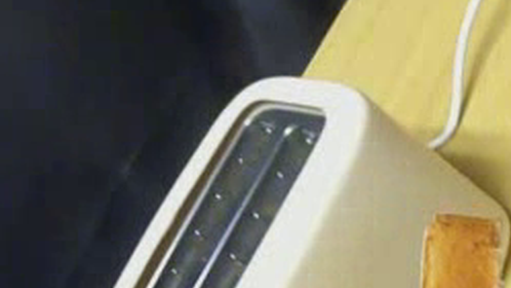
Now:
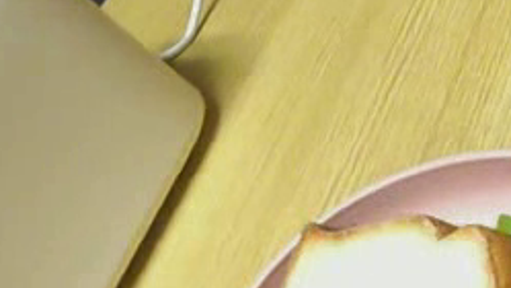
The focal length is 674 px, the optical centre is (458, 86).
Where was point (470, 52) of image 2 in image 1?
out of view
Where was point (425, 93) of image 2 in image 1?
out of view
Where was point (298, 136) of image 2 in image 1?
out of view
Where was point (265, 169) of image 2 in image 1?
out of view
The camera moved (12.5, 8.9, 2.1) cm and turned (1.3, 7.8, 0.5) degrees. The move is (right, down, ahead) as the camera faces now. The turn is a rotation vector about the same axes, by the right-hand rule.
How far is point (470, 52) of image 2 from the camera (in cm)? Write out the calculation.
Same point in image 1: out of view, so can't triangulate
Depth by eye ≈ 32.3 cm
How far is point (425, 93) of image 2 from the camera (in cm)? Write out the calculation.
Same point in image 1: out of view, so can't triangulate
Depth by eye ≈ 31.9 cm
